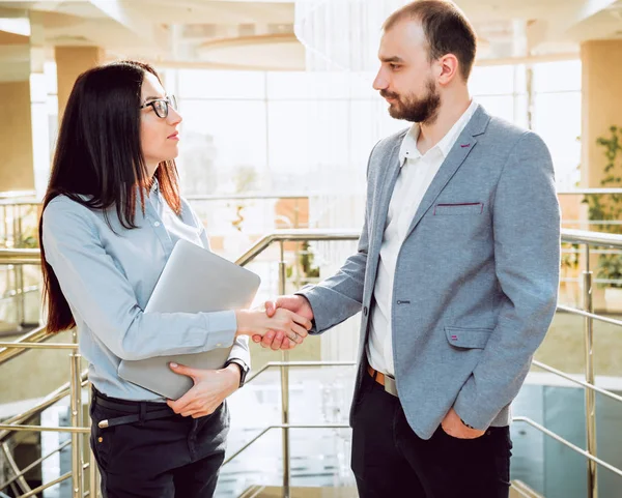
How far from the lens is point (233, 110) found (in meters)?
13.8

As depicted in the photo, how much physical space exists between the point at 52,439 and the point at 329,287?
4.96 metres

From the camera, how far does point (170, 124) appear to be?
5.16 ft

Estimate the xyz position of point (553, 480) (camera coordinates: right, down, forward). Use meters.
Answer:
(2.05, 1.97, 6.39)

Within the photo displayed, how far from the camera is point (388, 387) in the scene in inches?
63.7

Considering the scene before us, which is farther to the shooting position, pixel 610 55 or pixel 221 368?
pixel 610 55

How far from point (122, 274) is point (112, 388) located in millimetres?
238

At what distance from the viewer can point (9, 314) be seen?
21.4 feet

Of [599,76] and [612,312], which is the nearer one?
[612,312]

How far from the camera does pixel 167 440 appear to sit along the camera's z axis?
4.97ft

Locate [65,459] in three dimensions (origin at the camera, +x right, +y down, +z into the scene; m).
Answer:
(-1.91, 1.64, 5.87)

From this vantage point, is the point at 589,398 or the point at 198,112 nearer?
the point at 589,398

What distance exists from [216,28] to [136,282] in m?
8.09

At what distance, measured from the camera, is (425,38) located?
5.06 ft

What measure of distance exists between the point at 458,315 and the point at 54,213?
81 centimetres

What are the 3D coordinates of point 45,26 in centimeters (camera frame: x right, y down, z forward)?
(-280, -235, 796)

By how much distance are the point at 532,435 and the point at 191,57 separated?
6.88 m

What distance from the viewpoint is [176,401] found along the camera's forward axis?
1.51m

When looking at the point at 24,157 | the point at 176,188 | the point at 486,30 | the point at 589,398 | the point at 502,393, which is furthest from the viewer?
the point at 486,30

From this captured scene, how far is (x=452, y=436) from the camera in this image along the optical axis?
1513mm

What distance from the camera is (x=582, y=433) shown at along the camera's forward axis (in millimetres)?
6648

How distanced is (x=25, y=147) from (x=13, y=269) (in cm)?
178

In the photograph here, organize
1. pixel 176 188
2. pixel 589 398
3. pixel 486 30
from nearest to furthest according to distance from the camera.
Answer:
pixel 176 188 → pixel 589 398 → pixel 486 30
